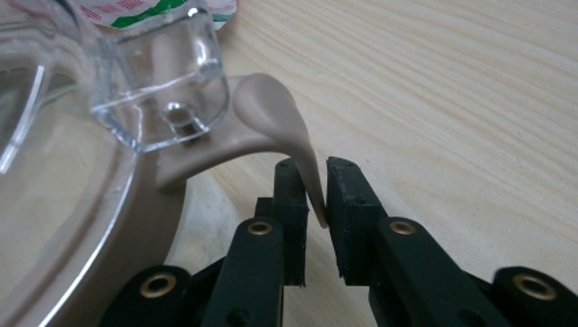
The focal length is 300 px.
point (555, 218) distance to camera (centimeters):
12.4
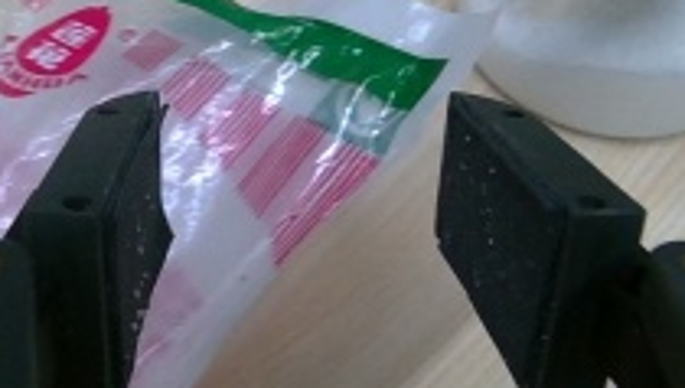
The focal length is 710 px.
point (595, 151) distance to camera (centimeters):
18.2
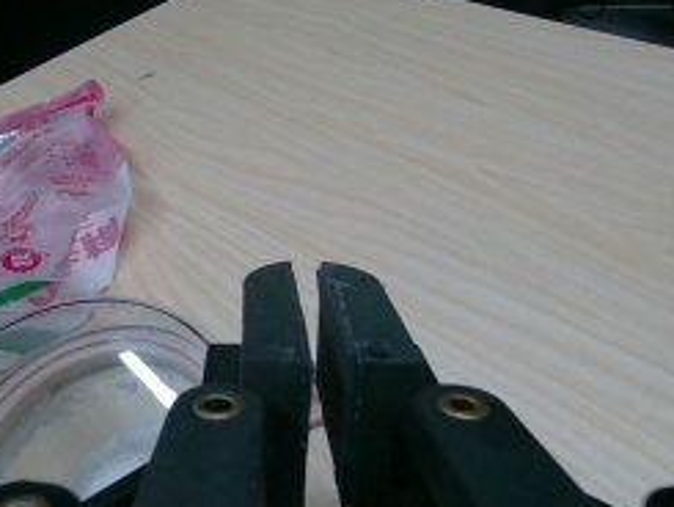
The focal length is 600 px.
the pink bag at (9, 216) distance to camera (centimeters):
31.3
